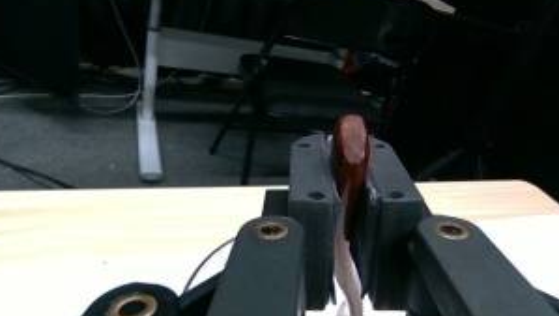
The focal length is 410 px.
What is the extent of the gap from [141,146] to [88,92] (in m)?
0.461

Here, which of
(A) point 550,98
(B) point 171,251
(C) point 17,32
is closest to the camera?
(B) point 171,251

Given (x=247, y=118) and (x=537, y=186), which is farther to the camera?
(x=247, y=118)

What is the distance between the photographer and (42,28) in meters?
1.379

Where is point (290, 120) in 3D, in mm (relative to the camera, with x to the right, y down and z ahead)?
(32, -101, 1100)

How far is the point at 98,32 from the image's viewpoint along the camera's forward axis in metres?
1.618

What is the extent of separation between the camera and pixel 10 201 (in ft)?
1.078

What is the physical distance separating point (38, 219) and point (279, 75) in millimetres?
960

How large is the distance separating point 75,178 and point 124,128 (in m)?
0.327

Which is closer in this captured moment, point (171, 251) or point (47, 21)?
point (171, 251)

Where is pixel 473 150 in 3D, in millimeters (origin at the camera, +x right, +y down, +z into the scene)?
(660, -26, 1328)

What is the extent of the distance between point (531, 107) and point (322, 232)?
1.419 metres

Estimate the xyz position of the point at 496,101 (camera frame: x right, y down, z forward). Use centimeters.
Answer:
(69.2, -18.0, 124.6)

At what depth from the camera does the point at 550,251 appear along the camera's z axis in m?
0.410

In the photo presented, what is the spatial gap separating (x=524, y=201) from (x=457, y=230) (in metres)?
0.558

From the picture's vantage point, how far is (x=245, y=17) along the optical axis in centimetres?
155.4

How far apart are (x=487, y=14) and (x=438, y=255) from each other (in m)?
1.363

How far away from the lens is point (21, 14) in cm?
138.2

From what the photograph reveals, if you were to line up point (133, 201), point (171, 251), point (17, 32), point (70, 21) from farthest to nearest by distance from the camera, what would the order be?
point (17, 32), point (70, 21), point (133, 201), point (171, 251)

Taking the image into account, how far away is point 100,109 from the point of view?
1.594 meters

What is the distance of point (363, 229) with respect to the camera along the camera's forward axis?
89mm

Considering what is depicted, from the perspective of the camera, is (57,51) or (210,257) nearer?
(210,257)

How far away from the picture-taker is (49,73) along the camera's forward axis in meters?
1.456
